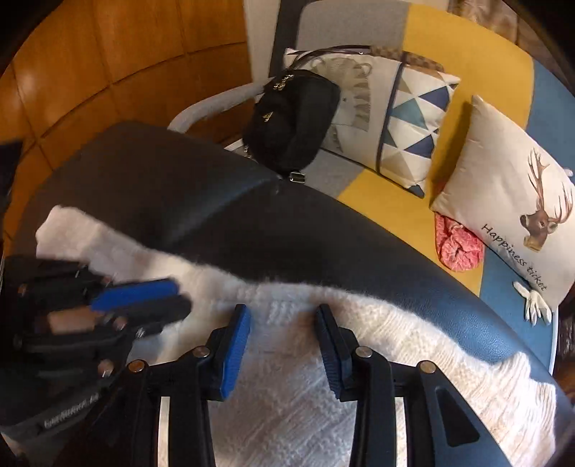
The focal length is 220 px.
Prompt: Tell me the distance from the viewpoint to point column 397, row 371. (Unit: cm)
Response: 6.3

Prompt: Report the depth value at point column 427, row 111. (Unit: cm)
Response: 31.6

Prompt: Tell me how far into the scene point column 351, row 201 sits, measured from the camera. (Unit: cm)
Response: 44.8

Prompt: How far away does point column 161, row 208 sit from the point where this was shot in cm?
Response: 20.1

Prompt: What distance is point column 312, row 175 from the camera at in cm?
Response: 50.4

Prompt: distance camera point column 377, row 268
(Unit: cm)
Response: 14.2

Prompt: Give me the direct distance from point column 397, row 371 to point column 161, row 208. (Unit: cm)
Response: 23.3

